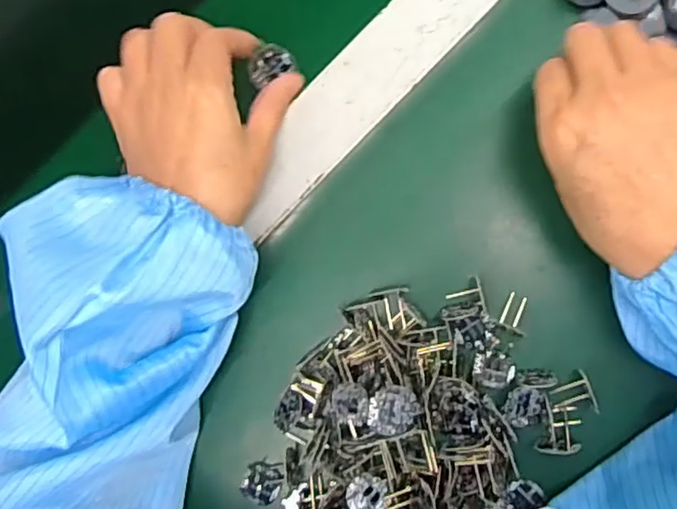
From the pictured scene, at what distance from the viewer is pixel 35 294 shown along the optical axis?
0.303 metres

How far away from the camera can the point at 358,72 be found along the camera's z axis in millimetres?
381

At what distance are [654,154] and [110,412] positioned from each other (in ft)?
0.934

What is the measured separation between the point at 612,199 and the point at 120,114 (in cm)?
26.8

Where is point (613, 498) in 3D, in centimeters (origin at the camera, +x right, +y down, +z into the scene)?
(14.4, 12.7, 32.1)

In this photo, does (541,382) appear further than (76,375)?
Yes

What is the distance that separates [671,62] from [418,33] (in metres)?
0.149

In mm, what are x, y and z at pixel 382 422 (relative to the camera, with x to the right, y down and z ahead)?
(25, 92, 345)

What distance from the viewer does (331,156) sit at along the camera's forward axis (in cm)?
38.4

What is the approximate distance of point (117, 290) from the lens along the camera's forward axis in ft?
0.963

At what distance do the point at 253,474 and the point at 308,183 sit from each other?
0.581 feet

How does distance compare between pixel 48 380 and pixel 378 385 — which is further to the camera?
pixel 378 385

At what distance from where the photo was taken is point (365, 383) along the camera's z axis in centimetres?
34.9

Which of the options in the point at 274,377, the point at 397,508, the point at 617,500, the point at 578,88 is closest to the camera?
the point at 578,88

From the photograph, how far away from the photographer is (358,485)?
0.352 meters

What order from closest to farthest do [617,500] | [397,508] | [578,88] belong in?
[578,88], [617,500], [397,508]

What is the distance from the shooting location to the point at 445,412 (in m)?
0.356

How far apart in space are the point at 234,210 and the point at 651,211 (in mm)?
209

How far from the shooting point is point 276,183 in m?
0.383

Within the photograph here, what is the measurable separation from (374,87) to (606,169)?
15.7cm

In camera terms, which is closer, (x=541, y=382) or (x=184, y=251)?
(x=184, y=251)

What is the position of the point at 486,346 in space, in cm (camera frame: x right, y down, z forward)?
(8.8, 5.4, 36.3)

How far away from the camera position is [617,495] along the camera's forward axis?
12.53 inches
